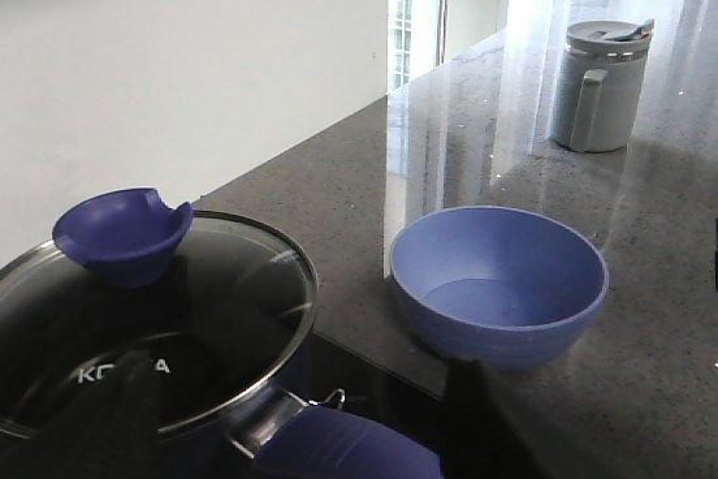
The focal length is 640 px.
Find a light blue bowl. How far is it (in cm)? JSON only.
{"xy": [501, 287], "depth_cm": 51.8}
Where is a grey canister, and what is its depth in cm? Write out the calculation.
Pixel: (605, 54)
Endpoints: (586, 152), (611, 21)
Apparent span = √((611 − 586)² + (152 − 21)²) = 133 px
Real span ≈ 14.3 cm
Distance from the camera = focal length × real span ÷ apparent span = 640 × 14.3 ÷ 133 = 68.8 cm
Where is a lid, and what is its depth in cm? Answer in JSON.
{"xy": [47, 327], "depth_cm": 29.1}
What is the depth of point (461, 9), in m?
1.678
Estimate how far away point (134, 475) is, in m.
0.093
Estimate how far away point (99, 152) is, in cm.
56.6
